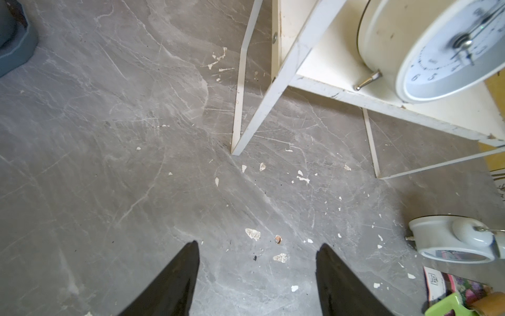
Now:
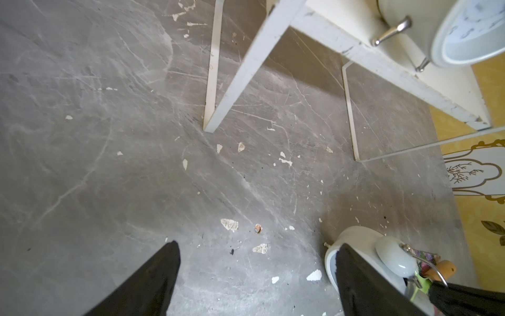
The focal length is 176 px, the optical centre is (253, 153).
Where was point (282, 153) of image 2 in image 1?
[299, 172]
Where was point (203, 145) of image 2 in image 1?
[231, 166]
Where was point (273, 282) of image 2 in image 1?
[292, 290]
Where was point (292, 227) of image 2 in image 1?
[310, 241]
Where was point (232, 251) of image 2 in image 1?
[255, 257]
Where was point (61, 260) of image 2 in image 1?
[131, 251]
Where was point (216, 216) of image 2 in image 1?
[241, 226]
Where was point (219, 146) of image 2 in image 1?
[244, 166]
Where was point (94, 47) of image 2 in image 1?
[155, 97]
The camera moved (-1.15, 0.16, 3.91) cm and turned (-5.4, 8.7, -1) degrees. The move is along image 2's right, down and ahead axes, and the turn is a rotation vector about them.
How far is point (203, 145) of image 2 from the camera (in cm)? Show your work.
Same point in image 1: (231, 166)
Lens distortion: small
With the camera's turn undone = (231, 166) rotated by (5.4, -8.7, 1) degrees = (203, 149)
Shift in y = 149 - 145 = 4 px, too small to triangulate
Depth ≈ 21.0 cm
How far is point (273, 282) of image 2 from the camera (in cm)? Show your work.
Same point in image 1: (292, 290)
Lens distortion: small, but non-square pixels can throw off triangulation
Depth ≈ 20.8 cm
